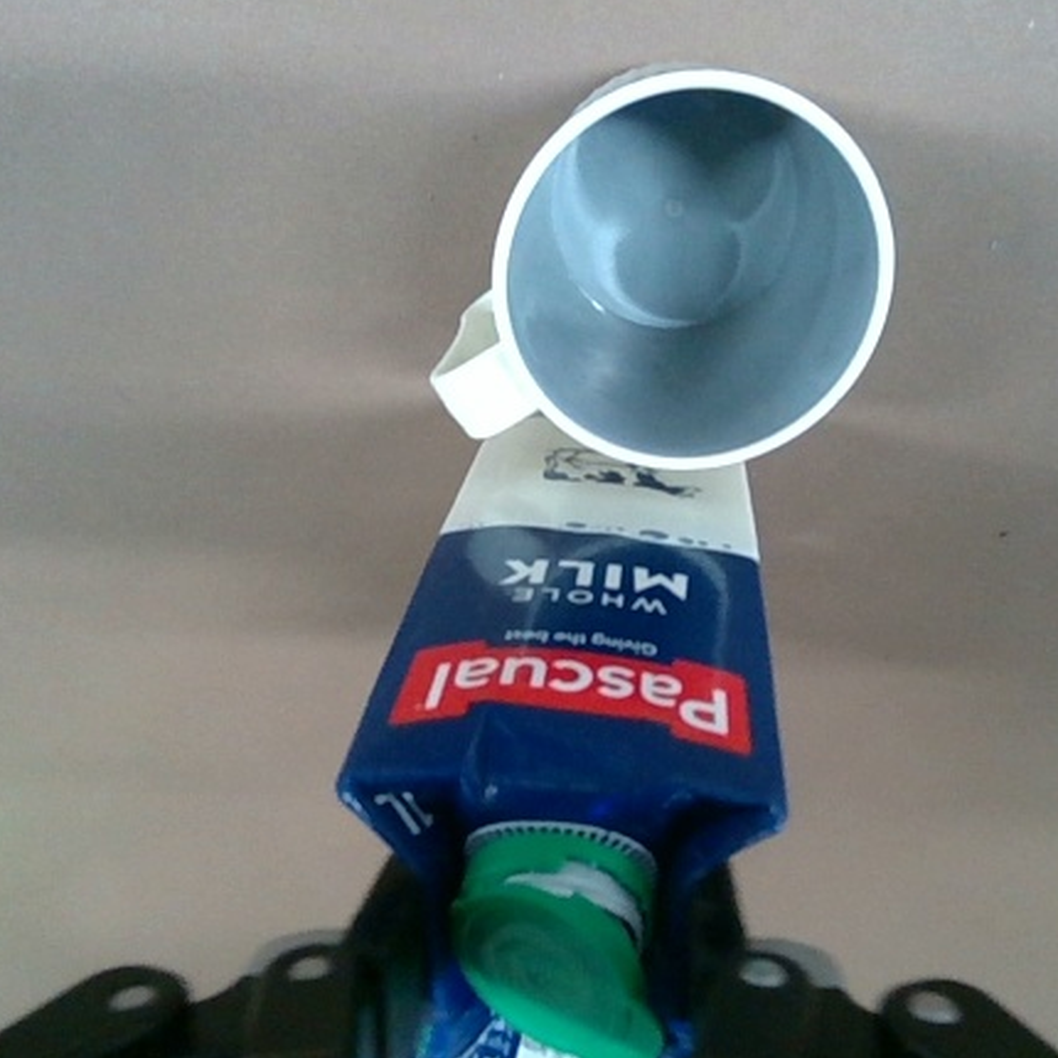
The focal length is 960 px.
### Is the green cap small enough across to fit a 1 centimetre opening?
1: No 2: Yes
1: No

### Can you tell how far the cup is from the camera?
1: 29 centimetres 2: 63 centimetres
1: 29 centimetres

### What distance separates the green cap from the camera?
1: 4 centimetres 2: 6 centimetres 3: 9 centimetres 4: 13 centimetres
4: 13 centimetres

